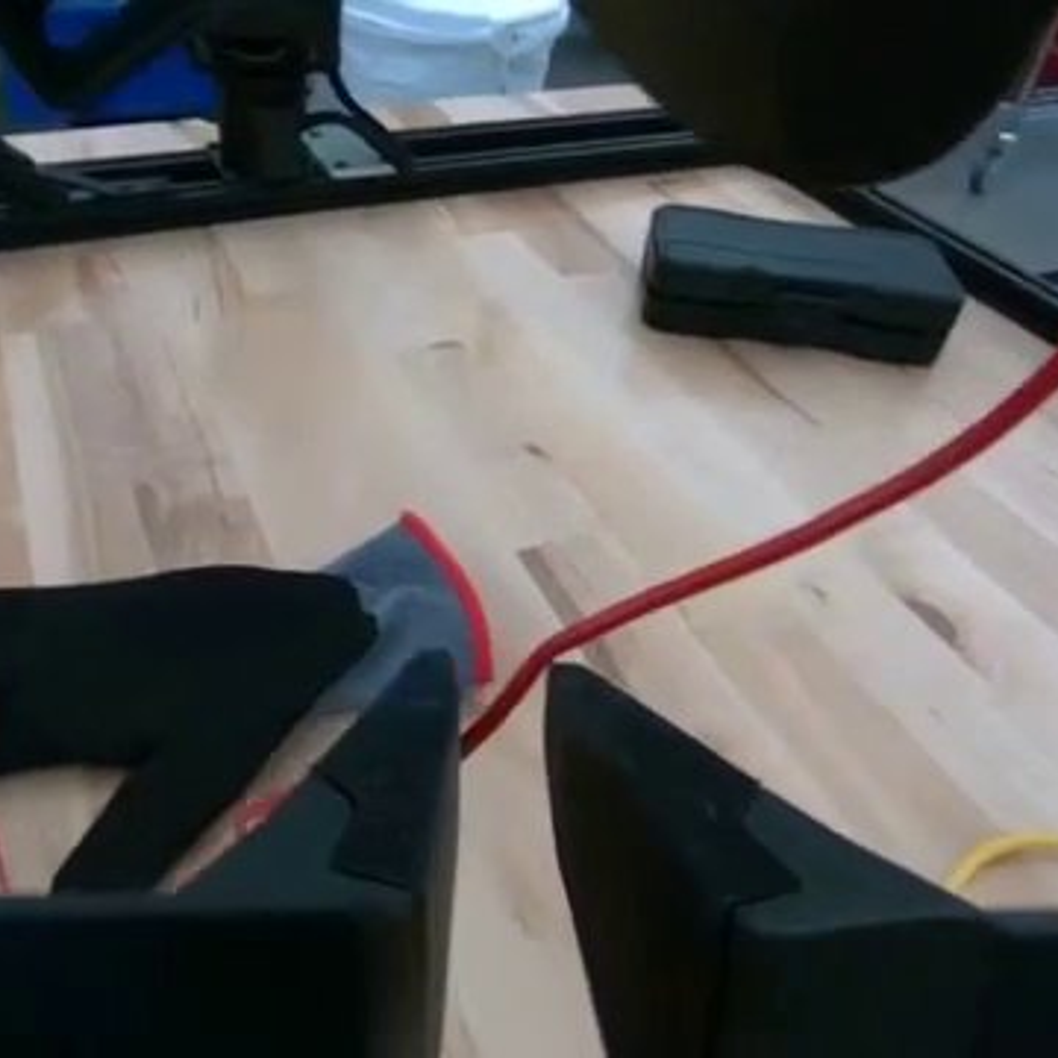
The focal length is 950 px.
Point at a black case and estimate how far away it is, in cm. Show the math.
Position in the image: (853, 292)
Edges: (645, 263), (960, 306)
Apparent size = sqrt((960 - 645)^2 + (306 - 263)^2) = 318 px
True size: about 15.9 cm
Distance = focal length * true size / apparent size = 950 * 15.9 / 318 = 47.5 cm
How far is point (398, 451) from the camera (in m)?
0.423
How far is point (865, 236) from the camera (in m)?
0.524
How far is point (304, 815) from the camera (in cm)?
6.8
